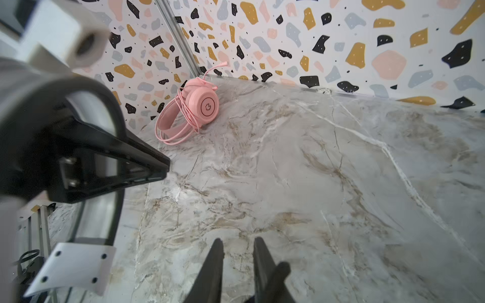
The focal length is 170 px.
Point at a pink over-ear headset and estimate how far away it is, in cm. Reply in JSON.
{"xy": [196, 101], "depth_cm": 46.3}
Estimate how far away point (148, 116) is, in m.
0.724
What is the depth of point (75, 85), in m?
0.098
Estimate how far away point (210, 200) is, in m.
0.370
